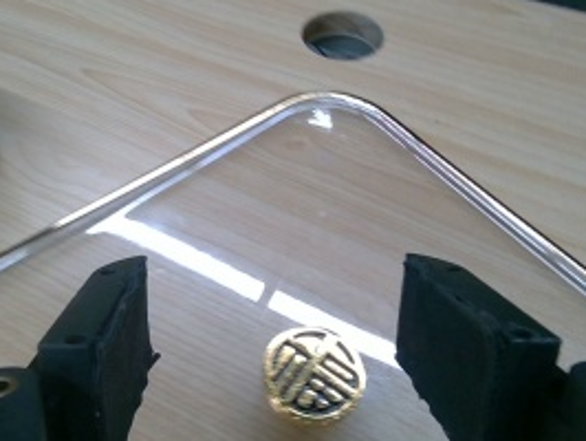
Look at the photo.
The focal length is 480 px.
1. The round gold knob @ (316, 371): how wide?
approximately 3.3 cm
